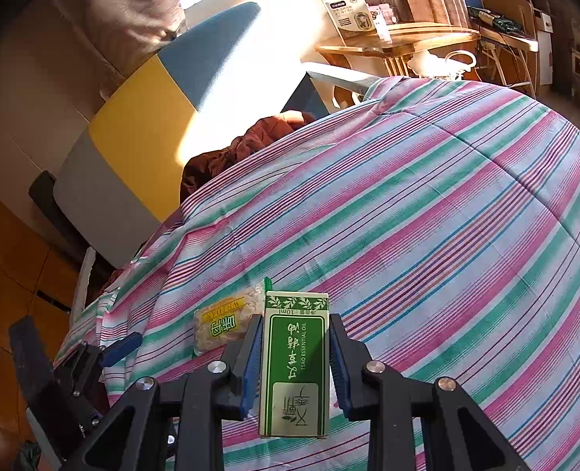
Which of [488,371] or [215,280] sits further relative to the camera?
[215,280]

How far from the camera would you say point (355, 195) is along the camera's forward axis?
27.3 centimetres

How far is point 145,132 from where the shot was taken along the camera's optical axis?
26.64 inches

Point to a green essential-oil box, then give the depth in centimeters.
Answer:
(294, 359), 9.4 centimeters

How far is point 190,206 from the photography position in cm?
36.5

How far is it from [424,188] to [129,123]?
2.904 feet

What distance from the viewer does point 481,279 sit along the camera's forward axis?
0.158m

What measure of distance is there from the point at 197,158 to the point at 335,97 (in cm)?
81.5

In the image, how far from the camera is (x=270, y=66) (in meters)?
0.670

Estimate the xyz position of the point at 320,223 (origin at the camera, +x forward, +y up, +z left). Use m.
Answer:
(0.273, 0.014, -0.034)

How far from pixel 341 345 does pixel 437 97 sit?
46.4 cm

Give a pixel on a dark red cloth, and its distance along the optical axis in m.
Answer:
(245,146), 0.469 m

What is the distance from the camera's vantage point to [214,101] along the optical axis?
0.692 meters

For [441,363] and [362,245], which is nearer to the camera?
[441,363]

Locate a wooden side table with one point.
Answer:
[399, 40]

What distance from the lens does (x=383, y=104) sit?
0.405 metres

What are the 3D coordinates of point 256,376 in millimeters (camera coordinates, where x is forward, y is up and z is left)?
(83, -55, 14)

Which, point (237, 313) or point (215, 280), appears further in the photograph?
point (215, 280)

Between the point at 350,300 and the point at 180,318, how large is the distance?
0.222 metres

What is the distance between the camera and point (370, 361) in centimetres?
7.5
